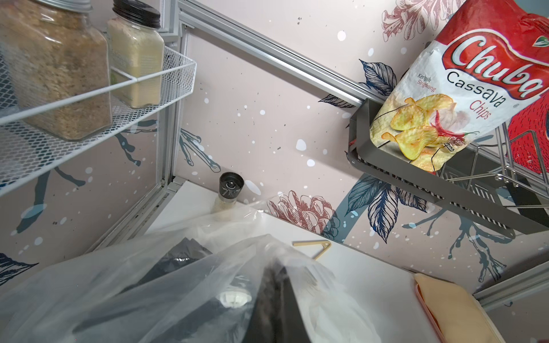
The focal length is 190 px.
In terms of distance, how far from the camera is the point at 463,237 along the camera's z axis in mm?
640

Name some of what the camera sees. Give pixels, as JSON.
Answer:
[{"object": "film", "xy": [208, 282]}]

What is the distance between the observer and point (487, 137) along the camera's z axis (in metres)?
0.44

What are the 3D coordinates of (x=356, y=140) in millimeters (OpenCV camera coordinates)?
(157, -47, 362)

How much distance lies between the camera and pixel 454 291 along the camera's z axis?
675mm

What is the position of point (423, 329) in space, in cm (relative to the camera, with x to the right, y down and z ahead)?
(42.0, 42.4, 53.6)

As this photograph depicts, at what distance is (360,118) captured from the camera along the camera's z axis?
1.250ft

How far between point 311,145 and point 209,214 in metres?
0.34

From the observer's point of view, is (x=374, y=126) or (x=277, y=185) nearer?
(x=374, y=126)

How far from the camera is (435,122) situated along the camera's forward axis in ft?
0.97

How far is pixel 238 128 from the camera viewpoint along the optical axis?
529mm

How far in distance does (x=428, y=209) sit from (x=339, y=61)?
51.8 cm

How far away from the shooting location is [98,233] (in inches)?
17.09

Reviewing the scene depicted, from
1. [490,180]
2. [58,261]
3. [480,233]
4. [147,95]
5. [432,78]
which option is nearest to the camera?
[147,95]

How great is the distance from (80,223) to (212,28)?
0.44 meters

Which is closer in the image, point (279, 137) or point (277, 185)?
point (279, 137)

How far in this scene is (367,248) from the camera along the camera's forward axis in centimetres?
70.4

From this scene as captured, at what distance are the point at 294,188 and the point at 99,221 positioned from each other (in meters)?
0.49
